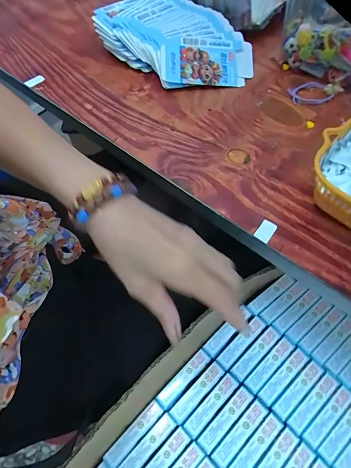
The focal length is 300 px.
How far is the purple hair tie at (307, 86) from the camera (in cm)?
44.9
